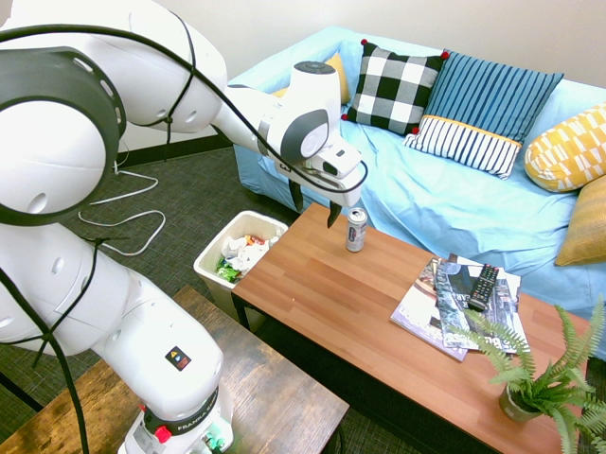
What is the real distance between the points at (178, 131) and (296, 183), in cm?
43.1
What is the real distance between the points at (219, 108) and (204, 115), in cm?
1.8
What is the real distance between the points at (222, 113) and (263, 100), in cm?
21.1
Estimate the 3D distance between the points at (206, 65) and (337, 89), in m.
0.303
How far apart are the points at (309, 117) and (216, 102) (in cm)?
21.7
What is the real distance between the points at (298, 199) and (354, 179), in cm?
17.8
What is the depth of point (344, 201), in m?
0.733
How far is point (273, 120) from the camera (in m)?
0.568
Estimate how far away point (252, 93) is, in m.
0.609
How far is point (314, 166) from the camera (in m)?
0.695
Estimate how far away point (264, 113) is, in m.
0.578
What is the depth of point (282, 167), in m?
0.797
